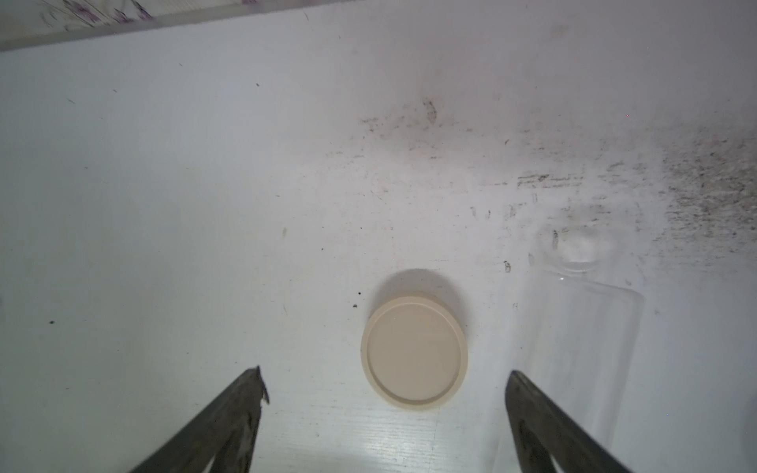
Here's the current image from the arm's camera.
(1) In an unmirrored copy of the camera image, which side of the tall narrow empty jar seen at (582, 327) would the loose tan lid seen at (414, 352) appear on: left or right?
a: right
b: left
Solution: b
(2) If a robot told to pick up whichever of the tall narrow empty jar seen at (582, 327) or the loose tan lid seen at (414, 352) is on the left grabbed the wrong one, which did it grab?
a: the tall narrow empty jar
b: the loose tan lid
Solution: a
